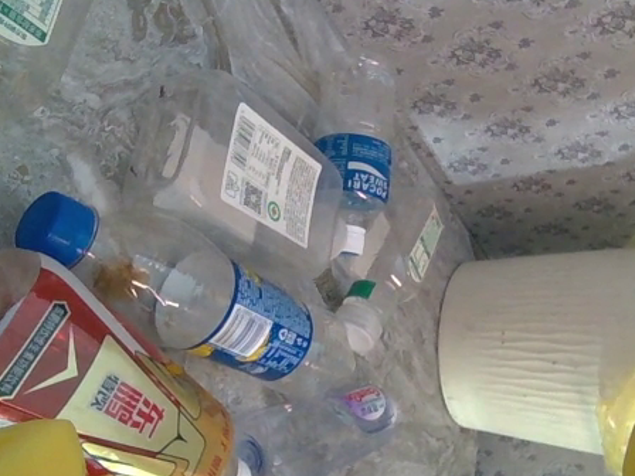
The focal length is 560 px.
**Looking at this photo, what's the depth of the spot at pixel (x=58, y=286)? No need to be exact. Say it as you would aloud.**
twenty-one centimetres

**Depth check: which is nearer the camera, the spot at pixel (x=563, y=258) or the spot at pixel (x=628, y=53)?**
the spot at pixel (x=628, y=53)

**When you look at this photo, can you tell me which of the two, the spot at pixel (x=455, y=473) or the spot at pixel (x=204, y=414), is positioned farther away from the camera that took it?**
the spot at pixel (x=455, y=473)

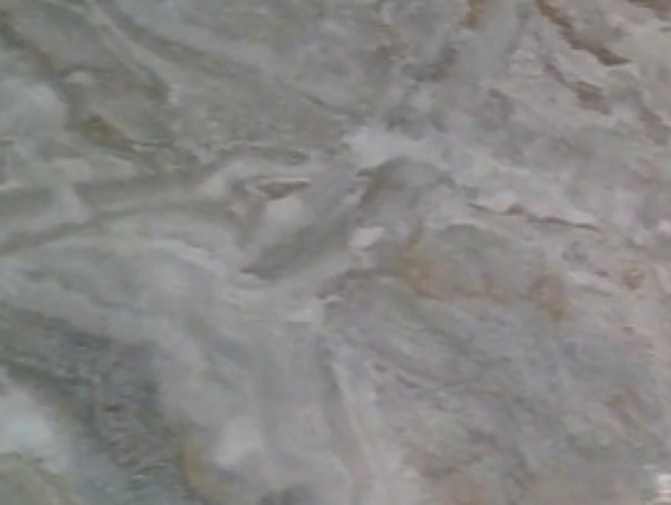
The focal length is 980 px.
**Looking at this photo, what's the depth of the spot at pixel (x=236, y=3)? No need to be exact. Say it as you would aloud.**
thirty-three centimetres

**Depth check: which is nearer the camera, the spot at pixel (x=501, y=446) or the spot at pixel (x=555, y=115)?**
the spot at pixel (x=501, y=446)

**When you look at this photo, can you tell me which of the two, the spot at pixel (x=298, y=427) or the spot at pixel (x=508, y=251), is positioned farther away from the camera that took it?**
the spot at pixel (x=508, y=251)

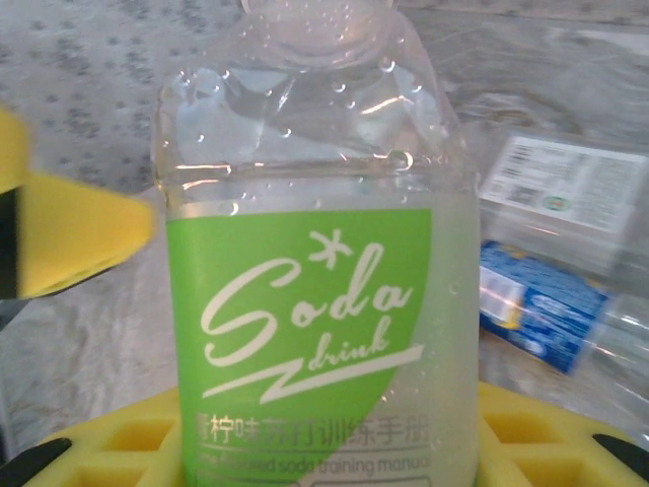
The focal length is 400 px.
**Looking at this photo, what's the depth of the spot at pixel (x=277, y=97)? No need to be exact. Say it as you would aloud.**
six centimetres

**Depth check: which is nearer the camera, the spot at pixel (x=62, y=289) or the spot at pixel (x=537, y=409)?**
the spot at pixel (x=537, y=409)

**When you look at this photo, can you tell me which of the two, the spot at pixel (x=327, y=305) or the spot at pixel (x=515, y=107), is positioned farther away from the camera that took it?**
the spot at pixel (x=515, y=107)

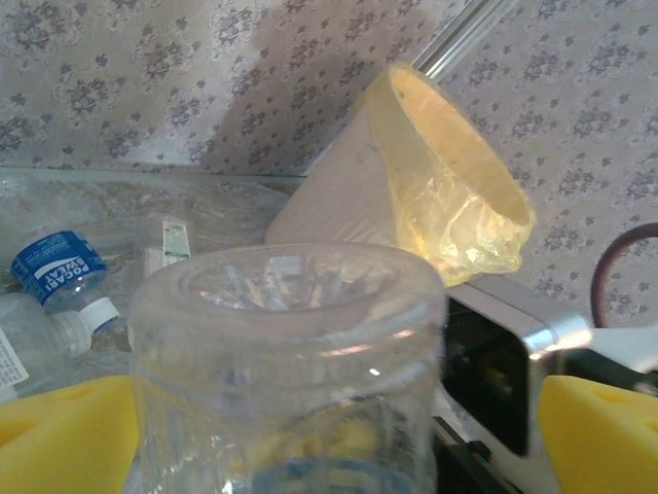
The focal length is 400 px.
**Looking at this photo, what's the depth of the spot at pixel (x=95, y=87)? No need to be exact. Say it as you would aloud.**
forty-two centimetres

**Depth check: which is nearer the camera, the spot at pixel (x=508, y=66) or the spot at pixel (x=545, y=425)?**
the spot at pixel (x=545, y=425)

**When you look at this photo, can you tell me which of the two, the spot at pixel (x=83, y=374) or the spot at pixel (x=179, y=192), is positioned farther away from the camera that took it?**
the spot at pixel (x=179, y=192)

